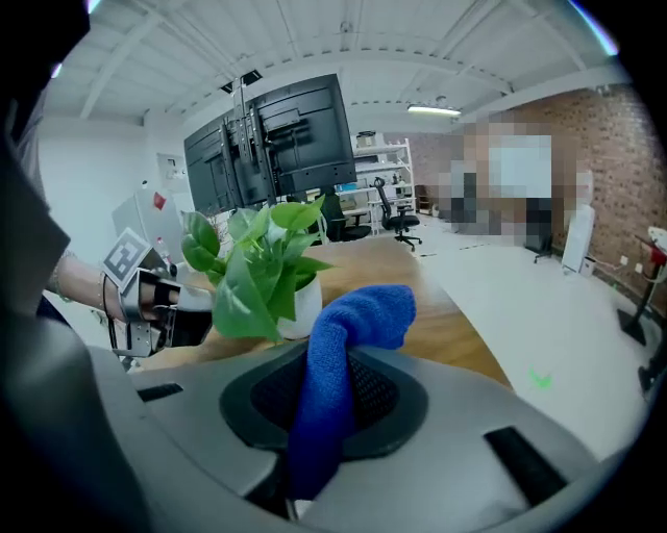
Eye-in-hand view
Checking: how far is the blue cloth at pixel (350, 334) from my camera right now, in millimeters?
97 millimeters

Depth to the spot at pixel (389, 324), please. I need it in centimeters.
10.4 centimeters

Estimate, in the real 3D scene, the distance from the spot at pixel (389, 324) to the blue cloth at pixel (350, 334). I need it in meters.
0.029 meters

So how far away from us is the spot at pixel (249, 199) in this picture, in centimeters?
82.9 centimeters

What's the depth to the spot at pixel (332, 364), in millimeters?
84 millimeters

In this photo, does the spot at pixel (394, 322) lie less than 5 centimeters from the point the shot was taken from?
no

